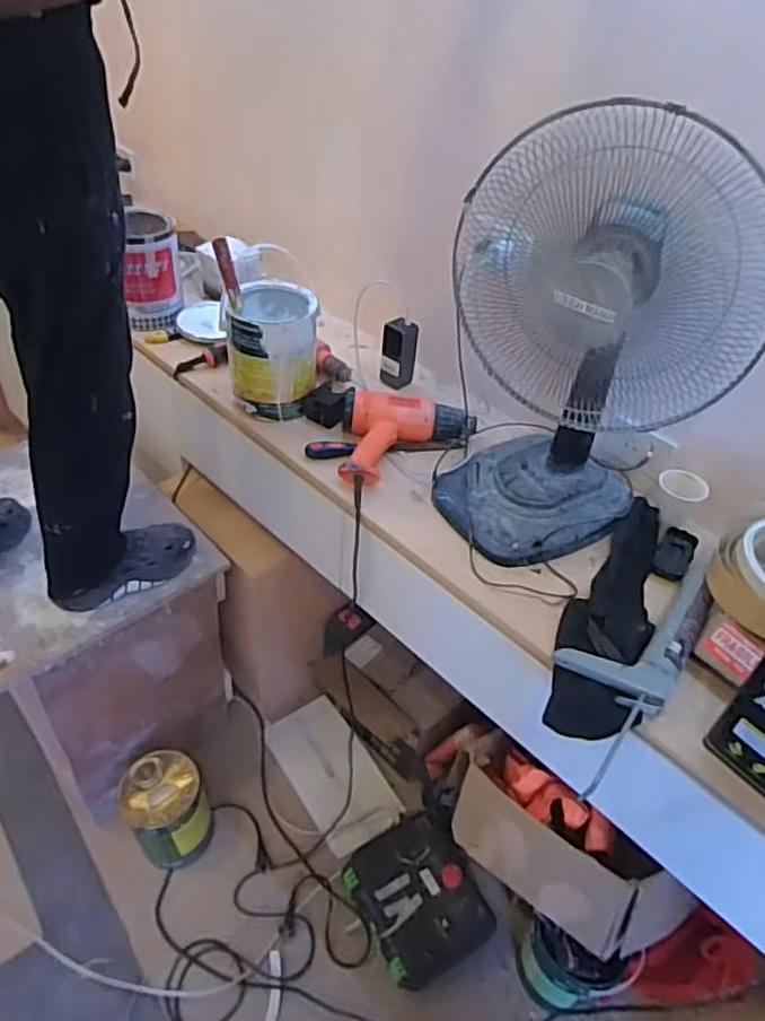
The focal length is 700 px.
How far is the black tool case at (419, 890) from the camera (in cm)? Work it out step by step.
Edges: (384, 830), (455, 967)
Actual span ≈ 31.0 cm
Span in the image = √((455 − 384)² + (967 − 830)²) = 154 px
Distance from the camera = focal length × actual span ÷ span in the image = 700 × 31.0 ÷ 154 = 140.9 cm
